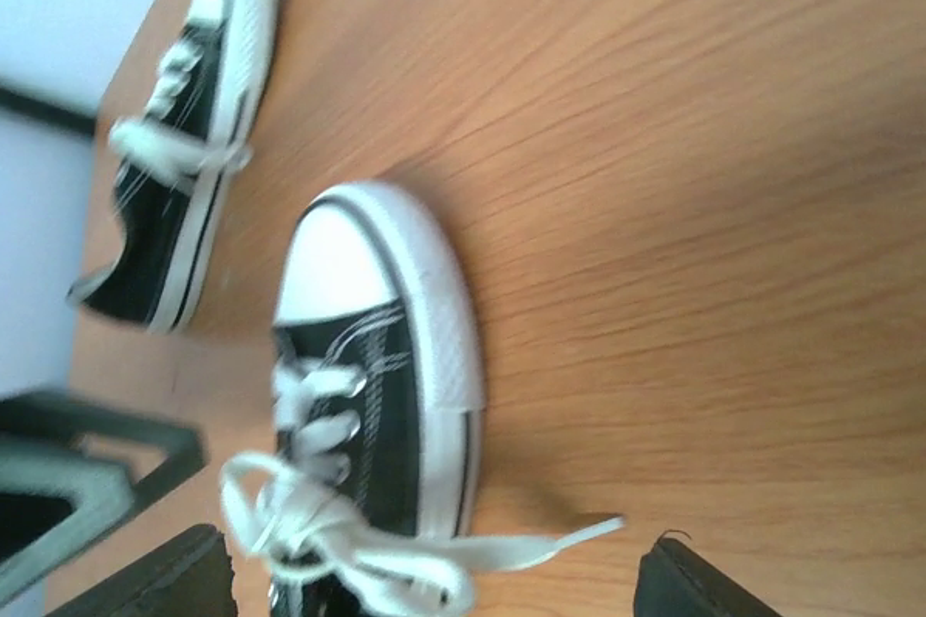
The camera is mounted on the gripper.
what depth is the shoe at [181, 152] at
A) 24 cm
B) 35 cm
-> B)
Is the shoe at [181, 152] left or right of the robot hand?
A) left
B) right
-> A)
